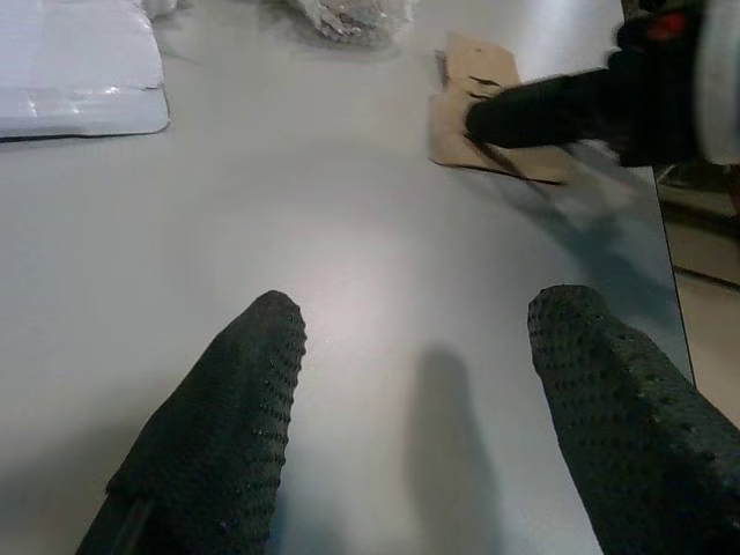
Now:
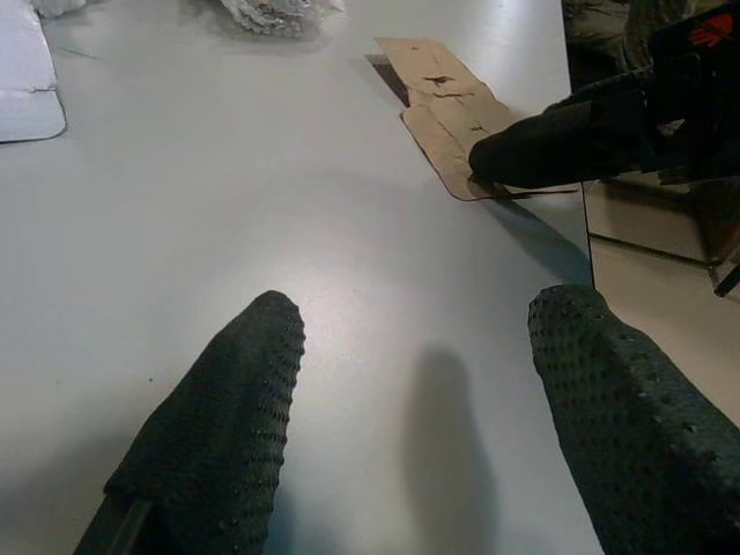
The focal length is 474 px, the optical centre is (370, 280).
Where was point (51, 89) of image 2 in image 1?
[159, 88]
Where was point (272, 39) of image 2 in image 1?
[348, 47]
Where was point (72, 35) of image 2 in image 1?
[164, 38]
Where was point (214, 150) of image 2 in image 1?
[304, 150]
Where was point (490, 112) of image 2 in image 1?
hidden
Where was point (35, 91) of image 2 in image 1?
[146, 89]
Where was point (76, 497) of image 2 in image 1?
hidden
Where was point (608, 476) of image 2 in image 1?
on the gripper
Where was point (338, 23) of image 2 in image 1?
[408, 33]
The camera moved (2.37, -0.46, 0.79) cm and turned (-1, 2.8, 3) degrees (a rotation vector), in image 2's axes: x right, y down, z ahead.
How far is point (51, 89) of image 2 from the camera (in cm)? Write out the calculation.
Same point in image 1: (159, 88)
Lens distortion: small
Without the rotation = (159, 88) rotated by (1, -2.8, -3) degrees = (119, 86)
Shift in x = 119 - 51 = 68 px
Pixels from centre = 119 - 370 = -251 px
Depth = (focal length × move right - pixels from centre × move ahead) / shift = (474 × 2.37 - (-251) × 0.79) / 68 = (1123.38 - (-198.29)) / 68 = 1321.67 / 68 = 19.4 cm
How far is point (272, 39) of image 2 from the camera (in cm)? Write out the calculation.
Same point in image 1: (348, 47)
Lens distortion: small
Without the rotation = (348, 47) rotated by (1, -2.8, -3) degrees = (312, 38)
Shift in x = 312 - 272 = 40 px
Pixels from centre = 312 - 370 = -58 px
Depth = (focal length × move right - pixels from centre × move ahead) / shift = (474 × 2.37 - (-58) × 0.79) / 40 = (1123.38 - (-45.82)) / 40 = 1169.2 / 40 = 29.2 cm
